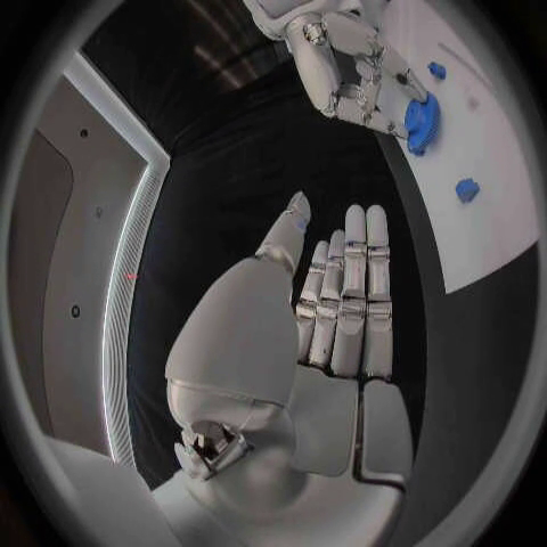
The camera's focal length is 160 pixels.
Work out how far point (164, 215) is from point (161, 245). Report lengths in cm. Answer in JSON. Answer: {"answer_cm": 26.8}
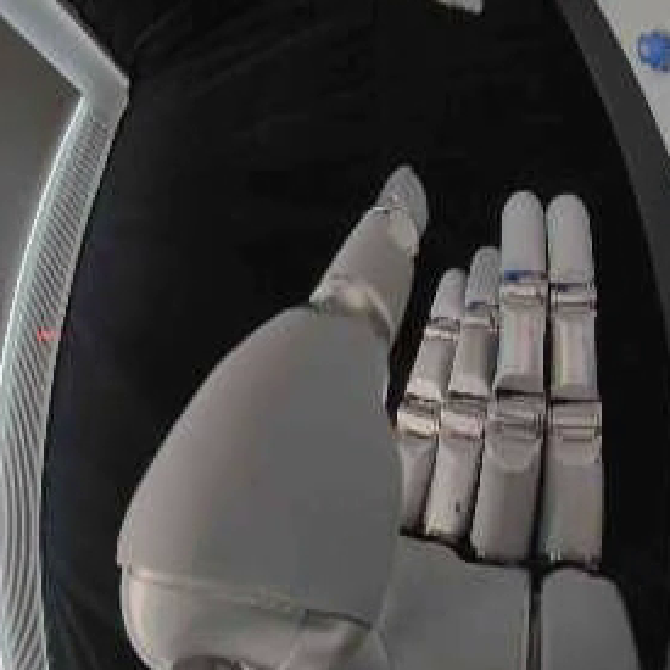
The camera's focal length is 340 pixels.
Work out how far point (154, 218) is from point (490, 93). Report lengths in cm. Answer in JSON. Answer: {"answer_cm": 108.1}
